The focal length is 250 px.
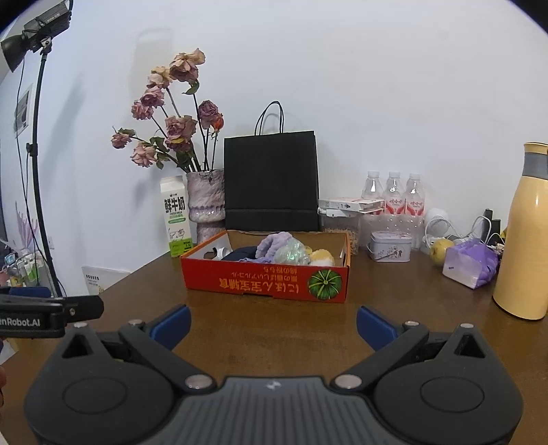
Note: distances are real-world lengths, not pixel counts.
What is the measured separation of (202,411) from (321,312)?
376 mm

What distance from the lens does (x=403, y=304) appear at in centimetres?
40.0

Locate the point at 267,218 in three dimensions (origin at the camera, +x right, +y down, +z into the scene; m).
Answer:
(-0.018, -0.073, 0.659)

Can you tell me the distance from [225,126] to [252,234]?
35.8cm

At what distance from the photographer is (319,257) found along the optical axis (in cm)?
49.7

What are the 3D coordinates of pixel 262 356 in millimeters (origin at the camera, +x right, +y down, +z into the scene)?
(-16, 142, 309)

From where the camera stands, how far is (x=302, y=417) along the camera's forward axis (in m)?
0.044

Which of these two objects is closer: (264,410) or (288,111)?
(264,410)

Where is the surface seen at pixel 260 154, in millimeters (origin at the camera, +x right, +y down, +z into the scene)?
(-36, -236, 619)

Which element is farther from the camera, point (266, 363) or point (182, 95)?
point (182, 95)

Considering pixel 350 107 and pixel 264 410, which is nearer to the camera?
pixel 264 410

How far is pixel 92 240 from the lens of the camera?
1012 mm

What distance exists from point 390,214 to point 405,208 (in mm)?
46

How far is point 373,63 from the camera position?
555mm

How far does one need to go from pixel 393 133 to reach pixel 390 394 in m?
0.734

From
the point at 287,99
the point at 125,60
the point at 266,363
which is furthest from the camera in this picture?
the point at 125,60

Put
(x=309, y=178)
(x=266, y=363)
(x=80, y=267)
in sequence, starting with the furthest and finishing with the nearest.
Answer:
(x=80, y=267)
(x=309, y=178)
(x=266, y=363)

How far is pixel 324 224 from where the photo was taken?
0.645 metres

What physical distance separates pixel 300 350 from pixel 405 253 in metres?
0.411

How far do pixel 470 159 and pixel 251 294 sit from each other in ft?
2.396

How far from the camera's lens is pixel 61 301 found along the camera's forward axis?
11.9 cm

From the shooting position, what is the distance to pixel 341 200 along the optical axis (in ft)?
2.020

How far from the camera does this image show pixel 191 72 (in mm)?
422
